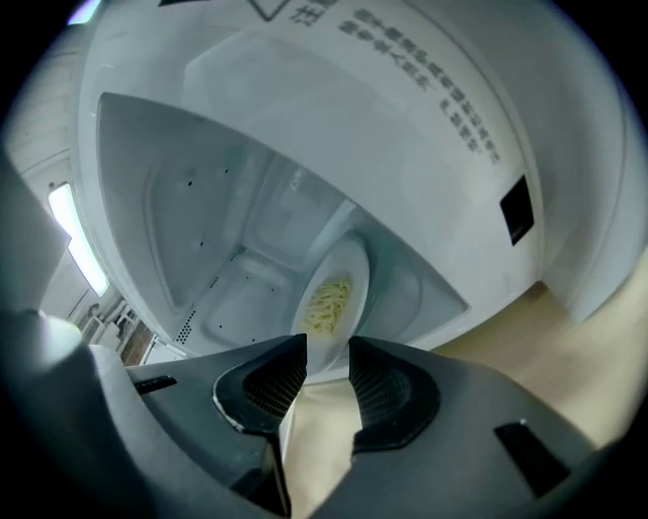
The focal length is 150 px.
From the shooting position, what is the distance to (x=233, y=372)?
0.156 ft

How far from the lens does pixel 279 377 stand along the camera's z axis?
0.233ft
